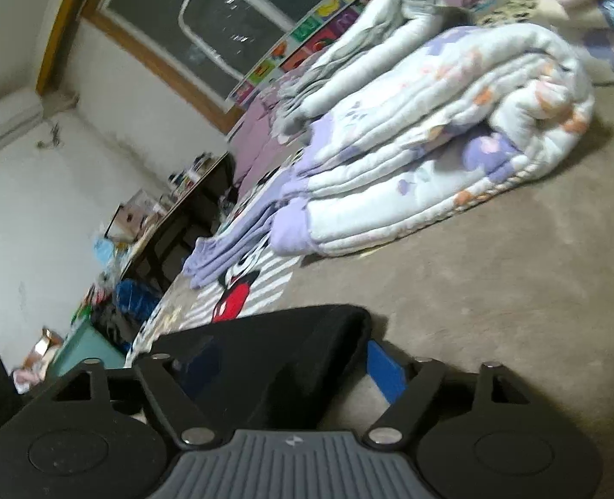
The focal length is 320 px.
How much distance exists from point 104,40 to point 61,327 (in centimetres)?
186.2

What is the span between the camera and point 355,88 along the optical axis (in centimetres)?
27.6

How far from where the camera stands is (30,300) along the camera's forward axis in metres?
1.22

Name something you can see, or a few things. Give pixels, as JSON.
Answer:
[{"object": "cluttered desk", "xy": [184, 210]}, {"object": "black garment", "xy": [278, 364]}]

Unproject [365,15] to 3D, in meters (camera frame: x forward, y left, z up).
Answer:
(0.291, -0.071, 0.273)

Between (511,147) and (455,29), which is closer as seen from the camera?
(511,147)

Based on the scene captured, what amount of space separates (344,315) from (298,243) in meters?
0.11

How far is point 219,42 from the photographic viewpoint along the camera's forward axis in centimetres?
144.0

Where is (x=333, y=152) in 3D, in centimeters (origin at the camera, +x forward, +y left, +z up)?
(20.1, -1.8, 6.4)

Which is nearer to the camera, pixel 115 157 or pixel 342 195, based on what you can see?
pixel 342 195

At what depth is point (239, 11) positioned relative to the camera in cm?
130.0

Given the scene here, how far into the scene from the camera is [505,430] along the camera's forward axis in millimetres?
49

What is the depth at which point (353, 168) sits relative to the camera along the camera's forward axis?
0.650 feet

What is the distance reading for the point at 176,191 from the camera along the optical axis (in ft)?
6.20

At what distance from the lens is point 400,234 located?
19.5 cm

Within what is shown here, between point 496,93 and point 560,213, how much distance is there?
0.06 meters

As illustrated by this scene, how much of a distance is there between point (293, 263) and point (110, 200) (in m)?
2.04

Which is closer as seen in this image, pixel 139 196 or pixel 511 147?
pixel 511 147
